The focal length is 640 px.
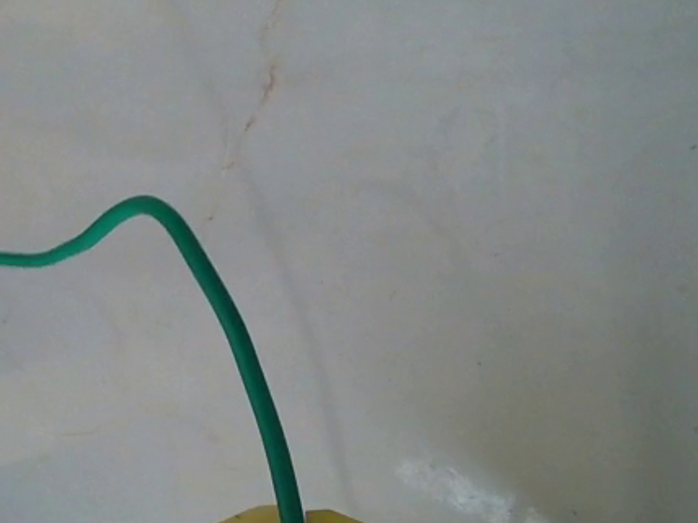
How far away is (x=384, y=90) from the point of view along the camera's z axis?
0.333 ft

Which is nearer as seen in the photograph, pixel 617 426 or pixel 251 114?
pixel 617 426

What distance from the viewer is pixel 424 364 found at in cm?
10.3

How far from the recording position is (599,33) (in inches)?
3.22

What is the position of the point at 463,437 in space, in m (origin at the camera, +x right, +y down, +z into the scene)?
(0.018, 0.028, 0.101)

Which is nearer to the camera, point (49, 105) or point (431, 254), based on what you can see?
point (431, 254)

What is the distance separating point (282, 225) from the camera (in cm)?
11.8

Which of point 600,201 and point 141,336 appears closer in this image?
point 600,201

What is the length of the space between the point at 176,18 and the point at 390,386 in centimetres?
8.4

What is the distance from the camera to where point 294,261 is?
0.387 feet

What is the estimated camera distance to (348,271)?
111mm

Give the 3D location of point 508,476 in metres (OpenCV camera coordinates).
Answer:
(0.024, 0.033, 0.097)

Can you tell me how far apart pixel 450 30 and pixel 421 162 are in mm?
19

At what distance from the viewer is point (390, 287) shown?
105 millimetres

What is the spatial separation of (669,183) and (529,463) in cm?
4.3

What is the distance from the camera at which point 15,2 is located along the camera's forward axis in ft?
0.550

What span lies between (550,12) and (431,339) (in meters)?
0.048
